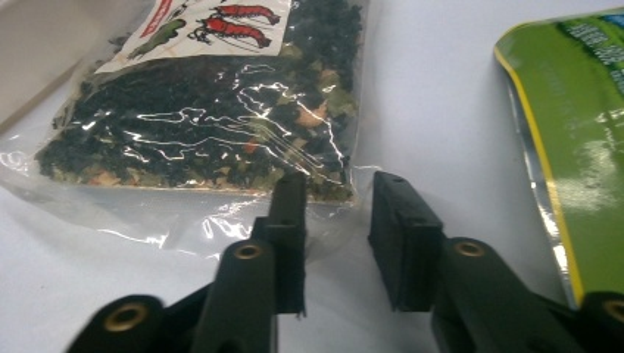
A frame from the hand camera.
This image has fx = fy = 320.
range to the bag located at (222, 119) (centimetres): 12.3
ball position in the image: Not in frame
distance camera to the point at (290, 231) (centimetres): 7.1
depth of the point at (161, 296) (centimetres): 11.8
